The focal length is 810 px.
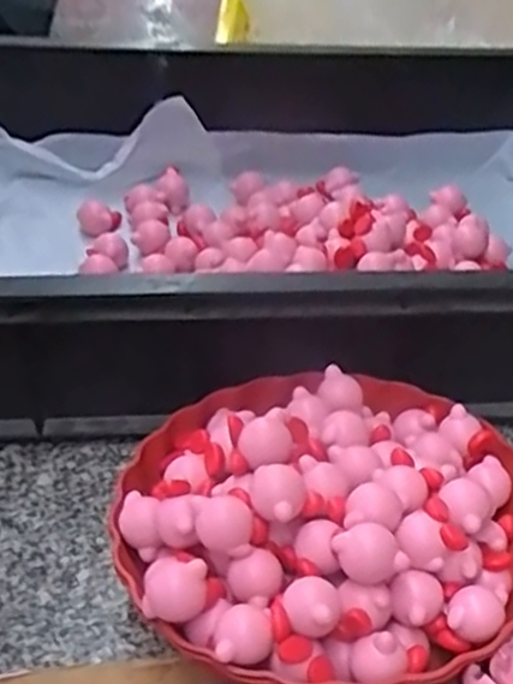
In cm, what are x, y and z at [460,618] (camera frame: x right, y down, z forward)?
(10.2, 13.6, 38.1)

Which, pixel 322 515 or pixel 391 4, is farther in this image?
pixel 391 4

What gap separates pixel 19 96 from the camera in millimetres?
845

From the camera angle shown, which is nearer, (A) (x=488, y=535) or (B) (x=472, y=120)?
(A) (x=488, y=535)

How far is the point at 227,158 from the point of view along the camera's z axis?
856mm

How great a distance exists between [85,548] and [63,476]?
2.68 inches

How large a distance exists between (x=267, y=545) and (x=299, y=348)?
6.68 inches

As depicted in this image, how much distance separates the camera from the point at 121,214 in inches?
31.20

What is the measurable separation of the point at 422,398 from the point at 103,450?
0.713 feet

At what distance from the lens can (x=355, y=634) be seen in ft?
1.244

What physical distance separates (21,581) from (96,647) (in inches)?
2.66

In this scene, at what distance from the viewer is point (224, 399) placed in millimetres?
528

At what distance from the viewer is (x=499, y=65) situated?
841 mm

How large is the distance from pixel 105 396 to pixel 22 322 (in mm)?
81

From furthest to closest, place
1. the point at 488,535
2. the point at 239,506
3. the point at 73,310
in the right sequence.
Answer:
the point at 73,310 > the point at 488,535 > the point at 239,506

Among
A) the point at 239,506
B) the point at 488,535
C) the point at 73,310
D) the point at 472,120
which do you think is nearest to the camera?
the point at 239,506

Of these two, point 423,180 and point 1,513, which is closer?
point 1,513

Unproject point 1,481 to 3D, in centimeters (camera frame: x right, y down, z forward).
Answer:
(-16.5, 9.3, 54.0)

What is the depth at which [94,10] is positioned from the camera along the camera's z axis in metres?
1.307

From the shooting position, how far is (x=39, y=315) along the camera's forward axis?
0.499 metres

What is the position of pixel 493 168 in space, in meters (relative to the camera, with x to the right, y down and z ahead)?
(0.243, -0.169, 0.873)

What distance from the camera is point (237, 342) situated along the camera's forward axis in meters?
0.537

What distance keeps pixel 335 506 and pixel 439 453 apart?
92 millimetres
